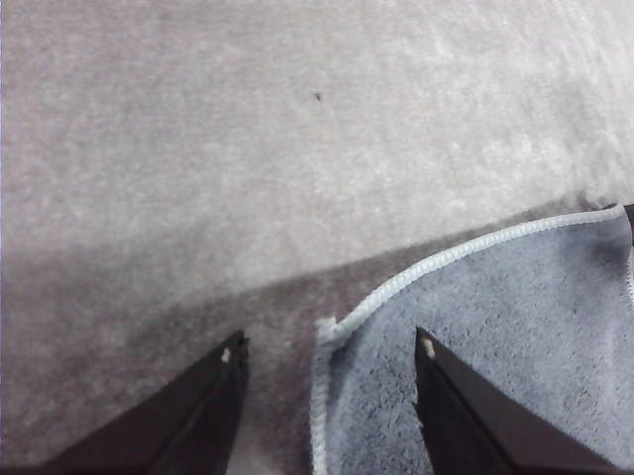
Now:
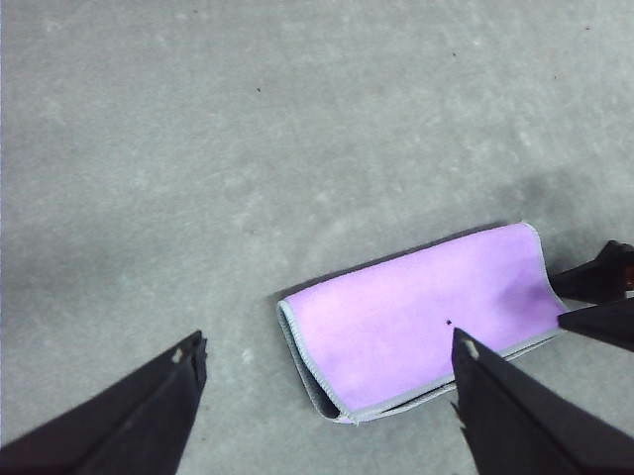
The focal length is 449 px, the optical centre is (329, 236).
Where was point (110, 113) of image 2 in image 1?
out of view
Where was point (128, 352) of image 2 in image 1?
out of view
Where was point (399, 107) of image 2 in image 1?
[530, 171]
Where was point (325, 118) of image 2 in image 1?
[434, 180]
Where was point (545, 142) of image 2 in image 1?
out of view
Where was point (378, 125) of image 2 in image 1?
[508, 203]
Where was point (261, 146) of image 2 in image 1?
[321, 243]
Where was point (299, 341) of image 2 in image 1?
out of view
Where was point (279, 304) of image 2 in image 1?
out of view
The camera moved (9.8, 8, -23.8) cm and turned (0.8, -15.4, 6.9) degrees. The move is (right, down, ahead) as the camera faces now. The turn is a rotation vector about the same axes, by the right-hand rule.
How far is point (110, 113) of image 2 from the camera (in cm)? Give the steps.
In image 1: out of view, so can't triangulate
Estimated depth ≈ 35.5 cm
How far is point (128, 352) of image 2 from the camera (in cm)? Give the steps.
In image 1: out of view, so can't triangulate
Estimated depth ≈ 31.0 cm
